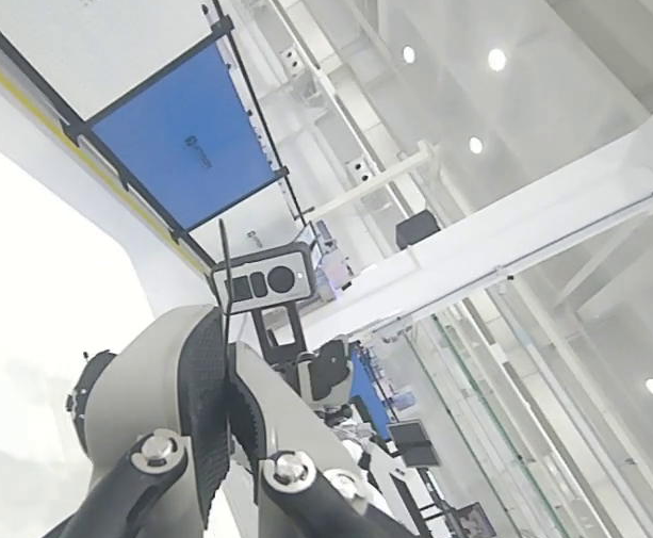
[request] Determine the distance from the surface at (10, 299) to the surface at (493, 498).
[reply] ~5.29 m
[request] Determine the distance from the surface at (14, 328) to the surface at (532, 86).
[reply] ~4.91 m
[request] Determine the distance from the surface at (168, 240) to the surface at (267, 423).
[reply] ~3.28 m
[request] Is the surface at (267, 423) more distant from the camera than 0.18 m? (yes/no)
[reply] No
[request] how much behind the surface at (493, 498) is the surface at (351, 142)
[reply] ~0.99 m
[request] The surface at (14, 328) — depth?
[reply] ~0.38 m
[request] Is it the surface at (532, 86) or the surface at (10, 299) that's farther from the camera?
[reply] The surface at (532, 86)
